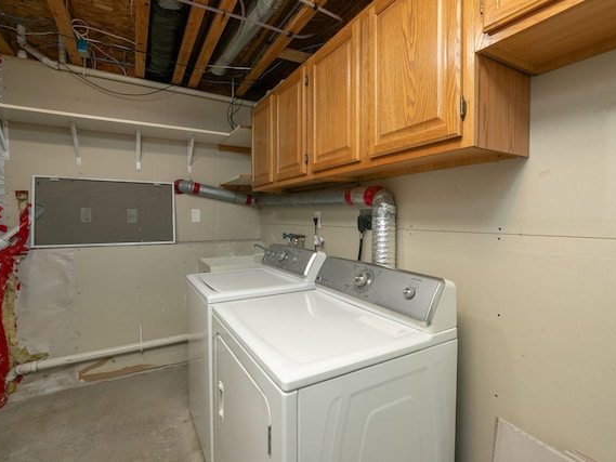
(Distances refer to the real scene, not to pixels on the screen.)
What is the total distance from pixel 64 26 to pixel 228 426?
236 centimetres

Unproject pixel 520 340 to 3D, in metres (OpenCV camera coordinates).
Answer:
(0.76, 0.39, 1.06)

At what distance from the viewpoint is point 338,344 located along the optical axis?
94 centimetres

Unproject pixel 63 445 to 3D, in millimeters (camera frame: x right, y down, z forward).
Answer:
(-1465, 1287, 1862)

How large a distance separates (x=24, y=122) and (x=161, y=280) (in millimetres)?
1534

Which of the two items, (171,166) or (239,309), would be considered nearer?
(239,309)

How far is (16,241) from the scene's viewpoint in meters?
2.28

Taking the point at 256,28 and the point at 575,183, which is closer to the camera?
the point at 575,183

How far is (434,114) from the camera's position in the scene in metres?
0.95

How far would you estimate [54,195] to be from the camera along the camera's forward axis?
7.76ft

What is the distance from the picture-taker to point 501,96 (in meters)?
0.94

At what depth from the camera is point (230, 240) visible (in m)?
3.06

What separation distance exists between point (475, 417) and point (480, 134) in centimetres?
110

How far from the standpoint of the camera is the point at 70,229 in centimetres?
243

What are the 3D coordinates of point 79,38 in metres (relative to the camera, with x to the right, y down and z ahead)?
(-1.54, -1.31, 2.10)

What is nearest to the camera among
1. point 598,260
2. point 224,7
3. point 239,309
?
point 598,260

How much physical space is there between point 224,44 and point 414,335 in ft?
7.44

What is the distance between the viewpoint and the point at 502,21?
0.78 metres

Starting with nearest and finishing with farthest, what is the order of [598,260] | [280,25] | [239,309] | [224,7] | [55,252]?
[598,260] < [239,309] < [224,7] < [280,25] < [55,252]

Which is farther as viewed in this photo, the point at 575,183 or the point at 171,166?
the point at 171,166

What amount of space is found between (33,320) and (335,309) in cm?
248

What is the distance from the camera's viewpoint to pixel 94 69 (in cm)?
245

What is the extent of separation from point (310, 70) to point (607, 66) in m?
1.21
